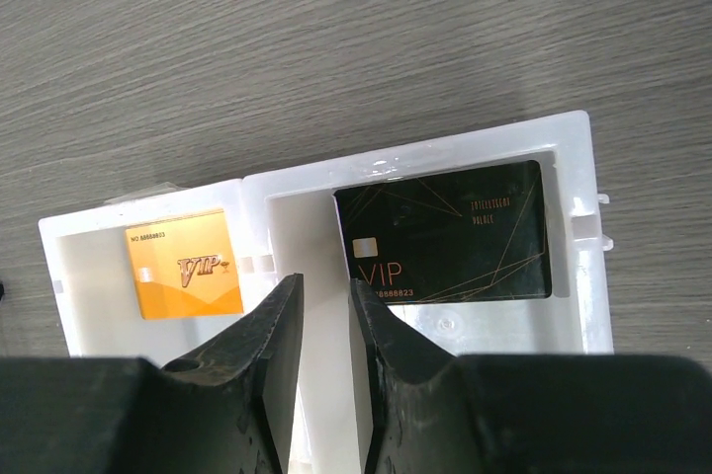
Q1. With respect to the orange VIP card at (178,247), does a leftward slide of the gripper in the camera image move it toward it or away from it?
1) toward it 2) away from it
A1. 1

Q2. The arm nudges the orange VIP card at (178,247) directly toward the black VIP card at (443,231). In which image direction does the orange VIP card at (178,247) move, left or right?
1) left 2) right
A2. 2

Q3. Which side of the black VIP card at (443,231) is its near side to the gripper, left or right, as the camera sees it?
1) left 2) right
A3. 1

